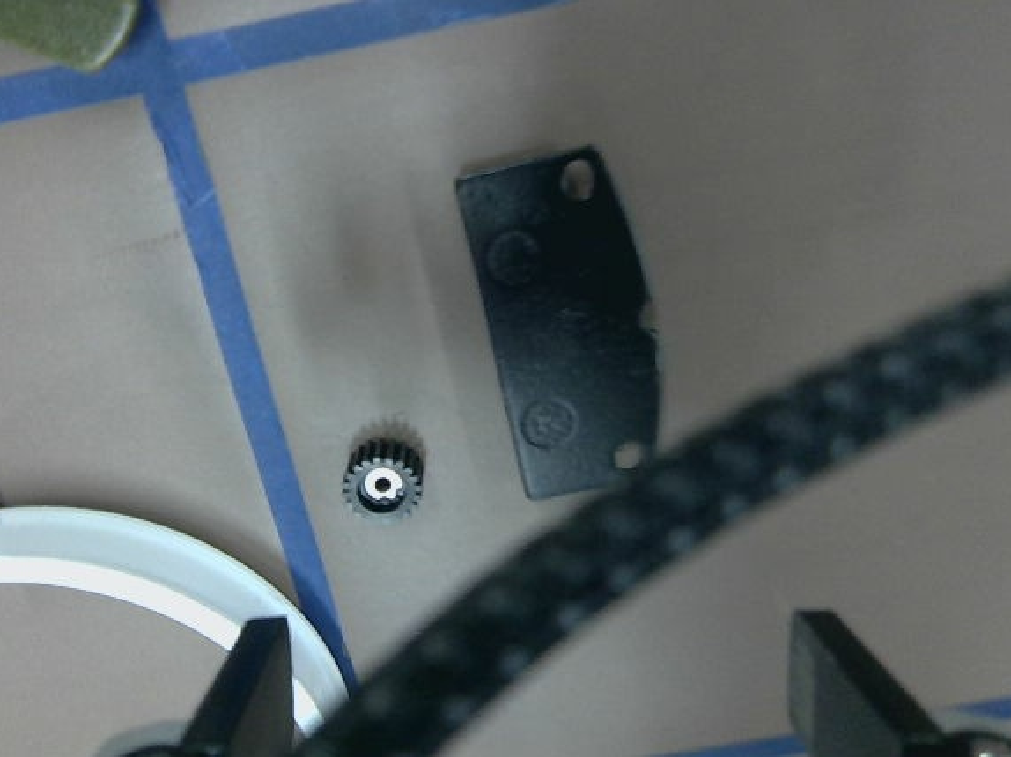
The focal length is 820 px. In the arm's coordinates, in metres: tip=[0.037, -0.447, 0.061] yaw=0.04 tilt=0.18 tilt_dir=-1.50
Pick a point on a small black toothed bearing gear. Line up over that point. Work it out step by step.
Small black toothed bearing gear: at (383, 486)
Where the gripper would land: (517, 486)
Error right in the picture ≈ -0.037 m
Error up in the picture ≈ -0.001 m
Picture right, in the arm's axes = (cos(yaw), sin(yaw)) = (cos(0.04), sin(0.04)) = (0.999, 0.040)
Picture up, in the arm's axes = (-sin(yaw), cos(yaw)) = (-0.040, 0.999)
Move = error right · picture right + error up · picture up = -0.037 · (0.999, 0.040) + (-0.001) · (-0.040, 0.999) = (-0.037, -0.002) m
New position = tip + move = (0.037, -0.447) + (-0.037, -0.002) = (0.000, -0.449) m
Length of the move = √((-0.037)² + (-0.002)²) = 0.037 m
Lined up to begin with (within 0.02 m)? 0.037 ≥ 0.02, so no
